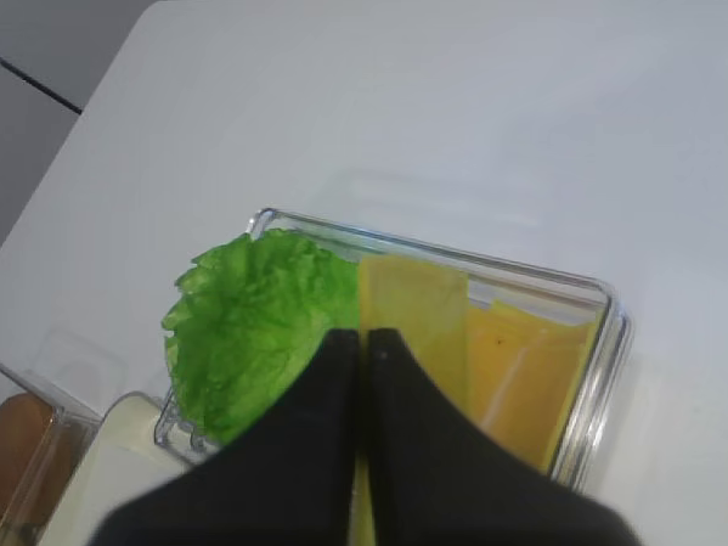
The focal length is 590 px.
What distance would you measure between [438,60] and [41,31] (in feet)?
2.62

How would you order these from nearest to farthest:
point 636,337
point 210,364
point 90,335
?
point 636,337 < point 210,364 < point 90,335

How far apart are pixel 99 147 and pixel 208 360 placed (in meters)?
0.42

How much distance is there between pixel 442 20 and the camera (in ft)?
1.34

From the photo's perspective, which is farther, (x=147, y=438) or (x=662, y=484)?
(x=147, y=438)

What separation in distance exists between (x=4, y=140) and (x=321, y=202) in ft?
2.56

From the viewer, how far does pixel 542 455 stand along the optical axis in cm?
20.2

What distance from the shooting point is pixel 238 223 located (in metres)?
0.45

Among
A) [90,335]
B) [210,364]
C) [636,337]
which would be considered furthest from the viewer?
[90,335]

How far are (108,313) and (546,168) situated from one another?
370mm

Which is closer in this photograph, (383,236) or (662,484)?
(662,484)

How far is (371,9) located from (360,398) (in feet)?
1.37

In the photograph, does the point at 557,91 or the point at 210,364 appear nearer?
the point at 210,364

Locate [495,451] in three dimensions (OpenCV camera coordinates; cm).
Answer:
(1.6, 2.2, 7.3)

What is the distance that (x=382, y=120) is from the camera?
403mm

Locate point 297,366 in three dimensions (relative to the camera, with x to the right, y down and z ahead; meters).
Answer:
(-0.035, 0.049, 0.312)

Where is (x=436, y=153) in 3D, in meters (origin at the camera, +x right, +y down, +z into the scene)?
(0.045, -0.074, 0.364)

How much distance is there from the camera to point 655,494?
236mm

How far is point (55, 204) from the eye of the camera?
0.63 m

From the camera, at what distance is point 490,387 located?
248 mm

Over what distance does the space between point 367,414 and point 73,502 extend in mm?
372

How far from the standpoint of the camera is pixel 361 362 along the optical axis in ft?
0.35

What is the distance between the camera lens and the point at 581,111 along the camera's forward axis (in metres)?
0.32
